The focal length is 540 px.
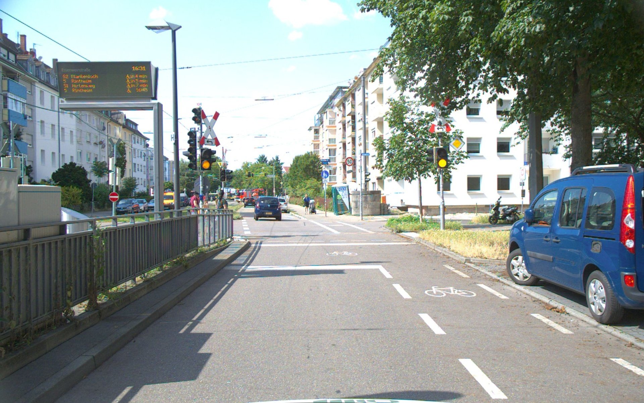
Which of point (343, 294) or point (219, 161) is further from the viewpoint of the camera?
point (219, 161)

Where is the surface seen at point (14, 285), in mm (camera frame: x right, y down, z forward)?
(-2475, 659, 4283)

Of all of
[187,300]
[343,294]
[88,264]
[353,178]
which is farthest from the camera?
[353,178]

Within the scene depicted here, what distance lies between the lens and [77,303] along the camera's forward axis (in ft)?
17.9

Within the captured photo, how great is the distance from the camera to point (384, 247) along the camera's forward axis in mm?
15742

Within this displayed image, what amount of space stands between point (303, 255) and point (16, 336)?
31.1 feet

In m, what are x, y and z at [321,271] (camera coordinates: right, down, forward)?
(-0.11, 1.39, 10.79)

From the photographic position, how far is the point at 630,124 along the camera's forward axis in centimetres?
2022

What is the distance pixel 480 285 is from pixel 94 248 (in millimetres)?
6175

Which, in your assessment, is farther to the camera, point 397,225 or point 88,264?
point 397,225

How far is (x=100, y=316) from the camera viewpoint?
5.92m

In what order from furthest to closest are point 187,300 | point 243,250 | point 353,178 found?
point 353,178 → point 243,250 → point 187,300

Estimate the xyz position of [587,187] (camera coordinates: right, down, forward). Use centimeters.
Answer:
(332, -13, 692)

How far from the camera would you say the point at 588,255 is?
6.80 metres

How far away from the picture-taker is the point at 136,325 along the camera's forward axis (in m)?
5.87

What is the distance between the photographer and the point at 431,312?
7.10 metres

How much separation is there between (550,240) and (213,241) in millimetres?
8422

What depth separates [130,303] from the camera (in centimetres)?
688

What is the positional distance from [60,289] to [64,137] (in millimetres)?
70644

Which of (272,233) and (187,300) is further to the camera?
(272,233)

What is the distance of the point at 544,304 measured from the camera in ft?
25.3

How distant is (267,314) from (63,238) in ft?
8.57

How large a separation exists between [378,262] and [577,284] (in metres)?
5.34
